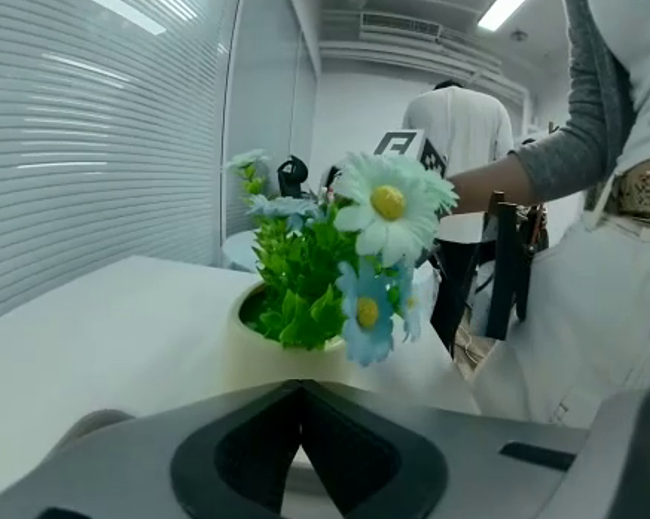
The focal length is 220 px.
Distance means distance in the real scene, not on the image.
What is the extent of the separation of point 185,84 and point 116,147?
343 mm

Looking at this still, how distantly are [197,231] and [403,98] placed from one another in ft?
10.484

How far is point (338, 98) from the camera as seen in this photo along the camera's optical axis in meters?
2.670

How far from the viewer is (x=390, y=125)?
2.736 metres

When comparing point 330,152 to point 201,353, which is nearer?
point 201,353

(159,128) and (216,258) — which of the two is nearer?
(159,128)

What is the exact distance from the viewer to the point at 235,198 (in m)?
1.035

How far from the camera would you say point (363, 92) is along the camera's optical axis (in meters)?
2.646

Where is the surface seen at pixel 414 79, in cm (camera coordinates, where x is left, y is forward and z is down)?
(-127.7, 257.8, -246.6)

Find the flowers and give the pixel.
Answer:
(342, 260)

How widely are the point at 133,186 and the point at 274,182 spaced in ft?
3.882

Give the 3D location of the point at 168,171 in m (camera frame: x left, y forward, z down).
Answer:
(0.472, 0.572, -0.278)

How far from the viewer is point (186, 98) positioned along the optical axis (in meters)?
0.562

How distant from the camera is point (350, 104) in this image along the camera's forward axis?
8.811ft

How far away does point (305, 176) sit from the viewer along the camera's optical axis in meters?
1.581

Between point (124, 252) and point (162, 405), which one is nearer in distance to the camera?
point (162, 405)

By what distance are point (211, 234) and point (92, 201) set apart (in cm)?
53.1

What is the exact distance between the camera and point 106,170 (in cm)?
36.1
